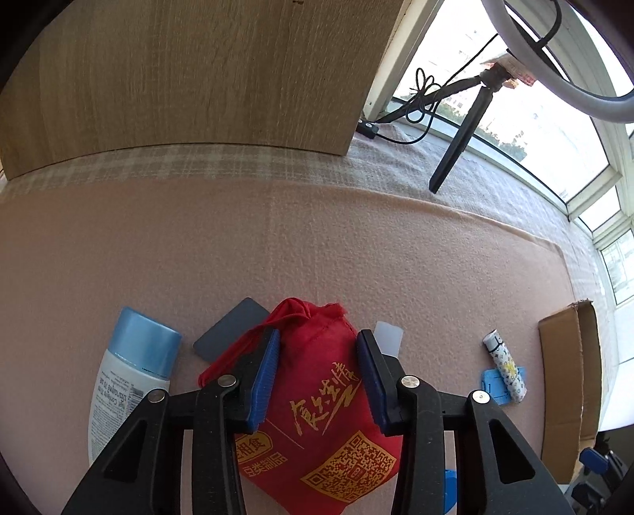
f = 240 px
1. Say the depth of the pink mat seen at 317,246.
18.4 centimeters or so.
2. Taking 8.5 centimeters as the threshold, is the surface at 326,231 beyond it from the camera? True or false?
true
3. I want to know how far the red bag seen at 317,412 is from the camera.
9.3 centimeters from the camera.
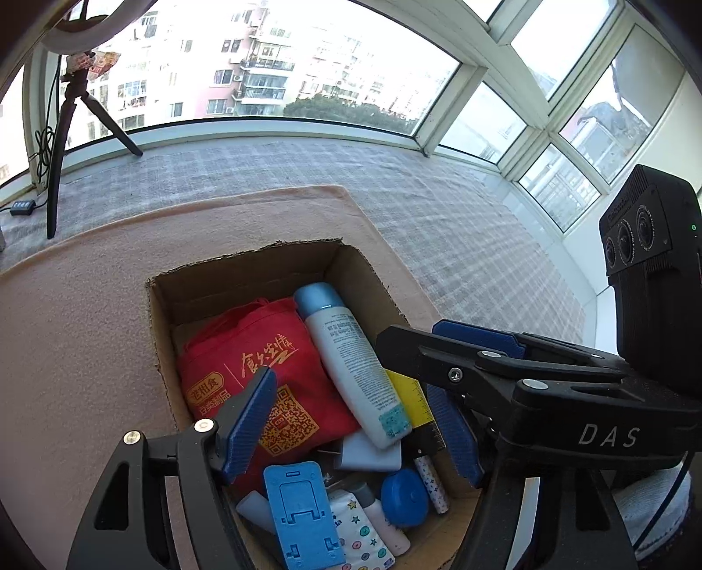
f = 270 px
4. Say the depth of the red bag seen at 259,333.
16.8 centimeters or so.
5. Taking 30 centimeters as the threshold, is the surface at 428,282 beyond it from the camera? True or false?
true
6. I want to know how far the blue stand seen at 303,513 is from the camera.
12.3 centimeters from the camera.
